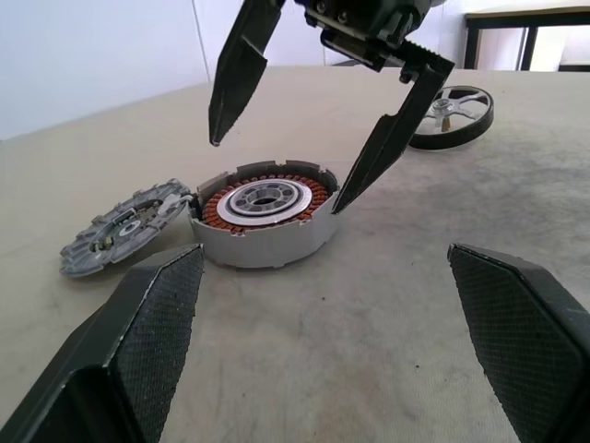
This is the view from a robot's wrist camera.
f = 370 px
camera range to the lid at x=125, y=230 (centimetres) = 23.4
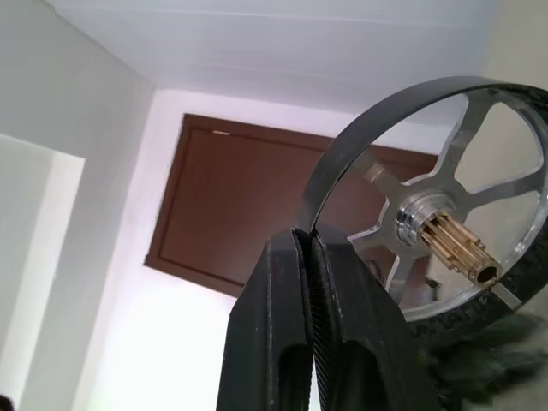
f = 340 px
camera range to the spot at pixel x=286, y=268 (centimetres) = 7.1
